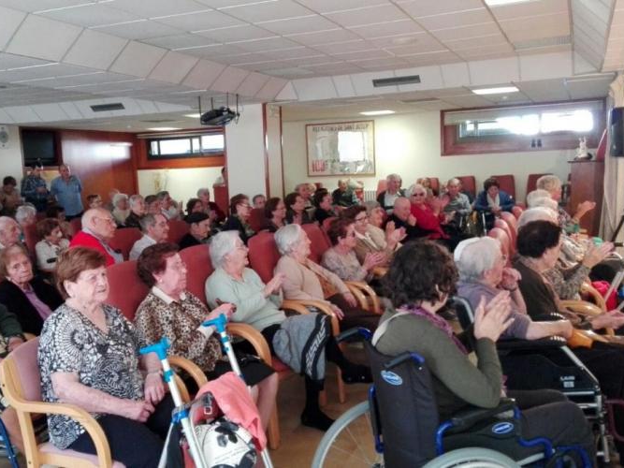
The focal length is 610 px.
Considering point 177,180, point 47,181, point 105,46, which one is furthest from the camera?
point 177,180

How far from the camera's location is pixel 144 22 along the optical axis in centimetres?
462

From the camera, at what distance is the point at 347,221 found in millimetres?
4430

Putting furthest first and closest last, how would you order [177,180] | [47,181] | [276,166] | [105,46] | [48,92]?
1. [177,180]
2. [47,181]
3. [276,166]
4. [48,92]
5. [105,46]

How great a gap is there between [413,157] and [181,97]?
5.65 m

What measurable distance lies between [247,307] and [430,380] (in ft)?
5.05

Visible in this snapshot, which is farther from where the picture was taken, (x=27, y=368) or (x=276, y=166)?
(x=276, y=166)

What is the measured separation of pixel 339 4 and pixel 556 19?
85.2 inches

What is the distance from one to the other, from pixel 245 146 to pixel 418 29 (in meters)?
3.65

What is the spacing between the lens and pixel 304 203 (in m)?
7.21

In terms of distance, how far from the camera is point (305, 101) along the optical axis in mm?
8346

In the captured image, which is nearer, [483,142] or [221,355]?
[221,355]

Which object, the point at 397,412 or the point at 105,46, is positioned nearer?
the point at 397,412

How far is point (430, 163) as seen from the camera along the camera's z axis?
11700 mm

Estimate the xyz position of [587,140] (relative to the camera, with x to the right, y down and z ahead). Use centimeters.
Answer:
(464, -157, 1043)

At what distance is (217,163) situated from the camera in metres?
13.2

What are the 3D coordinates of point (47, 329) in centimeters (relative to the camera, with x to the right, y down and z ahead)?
(-94, 34, 212)

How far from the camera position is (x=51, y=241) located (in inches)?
172

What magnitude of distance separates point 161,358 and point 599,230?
702 cm

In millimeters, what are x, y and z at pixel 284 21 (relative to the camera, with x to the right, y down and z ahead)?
(-213, -1663, 4738)

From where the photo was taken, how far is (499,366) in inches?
78.5

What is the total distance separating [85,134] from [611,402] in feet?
37.1

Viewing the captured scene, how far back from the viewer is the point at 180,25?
4766 millimetres
